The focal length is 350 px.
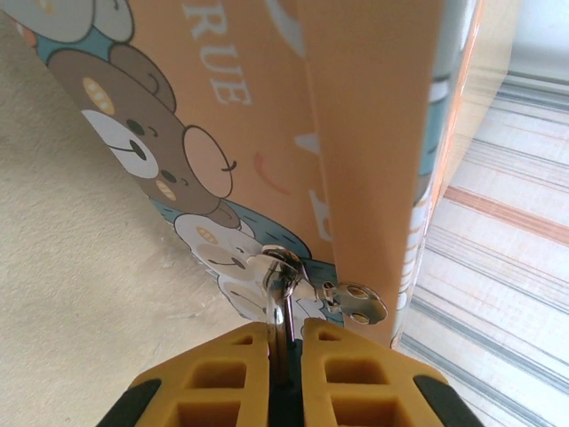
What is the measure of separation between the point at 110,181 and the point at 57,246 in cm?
2.7

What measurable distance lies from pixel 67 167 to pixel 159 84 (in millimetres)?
63

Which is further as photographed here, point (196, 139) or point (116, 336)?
point (116, 336)

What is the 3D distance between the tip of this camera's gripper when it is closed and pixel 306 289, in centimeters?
1.4

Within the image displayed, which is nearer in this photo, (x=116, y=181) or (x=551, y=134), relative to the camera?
(x=116, y=181)

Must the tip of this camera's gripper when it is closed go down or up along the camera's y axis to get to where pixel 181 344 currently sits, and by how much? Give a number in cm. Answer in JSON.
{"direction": "down", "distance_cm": 4.0}

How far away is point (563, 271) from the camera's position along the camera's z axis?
0.58 meters

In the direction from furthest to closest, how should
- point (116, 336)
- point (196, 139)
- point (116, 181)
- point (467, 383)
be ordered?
point (467, 383) > point (116, 336) > point (116, 181) > point (196, 139)

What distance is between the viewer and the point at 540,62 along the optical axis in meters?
0.66

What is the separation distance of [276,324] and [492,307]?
66.8 cm

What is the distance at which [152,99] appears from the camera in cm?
6.7

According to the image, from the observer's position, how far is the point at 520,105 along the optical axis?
26.18 inches

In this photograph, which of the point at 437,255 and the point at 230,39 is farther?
the point at 437,255

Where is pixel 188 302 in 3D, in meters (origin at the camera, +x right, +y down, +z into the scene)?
(-0.048, 0.048, 0.182)

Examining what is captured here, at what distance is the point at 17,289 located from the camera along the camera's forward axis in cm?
11.0

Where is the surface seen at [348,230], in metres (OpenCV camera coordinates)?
(0.012, 0.004, 0.063)

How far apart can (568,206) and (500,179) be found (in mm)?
113

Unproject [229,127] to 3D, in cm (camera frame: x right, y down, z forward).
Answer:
(-0.9, -1.5, 6.3)

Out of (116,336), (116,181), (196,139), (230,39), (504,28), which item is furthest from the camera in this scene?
(504,28)

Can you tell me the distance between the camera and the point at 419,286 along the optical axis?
0.67 m

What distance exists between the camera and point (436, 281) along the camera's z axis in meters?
0.66

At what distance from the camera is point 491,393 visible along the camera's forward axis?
1.919 ft

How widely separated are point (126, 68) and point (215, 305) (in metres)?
0.16

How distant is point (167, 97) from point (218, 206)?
0.03 m

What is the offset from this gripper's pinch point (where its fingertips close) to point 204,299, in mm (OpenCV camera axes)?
(-43, 14, 97)

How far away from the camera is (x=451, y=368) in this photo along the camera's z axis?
2.029 ft

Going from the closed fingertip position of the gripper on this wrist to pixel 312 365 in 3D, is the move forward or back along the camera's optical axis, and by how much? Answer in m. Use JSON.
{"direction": "back", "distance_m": 0.026}
